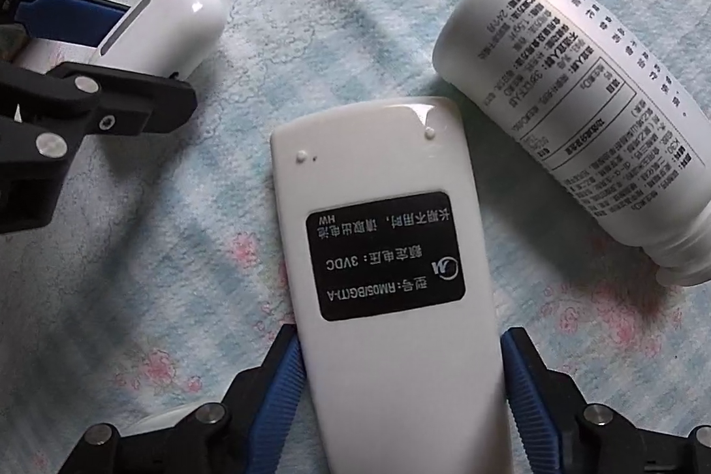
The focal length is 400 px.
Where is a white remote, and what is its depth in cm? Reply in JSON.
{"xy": [373, 183], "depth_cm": 10.6}
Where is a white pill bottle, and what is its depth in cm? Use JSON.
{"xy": [548, 63], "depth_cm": 8.4}
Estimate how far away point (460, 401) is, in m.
0.10
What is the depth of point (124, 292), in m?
0.12
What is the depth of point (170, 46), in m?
0.10
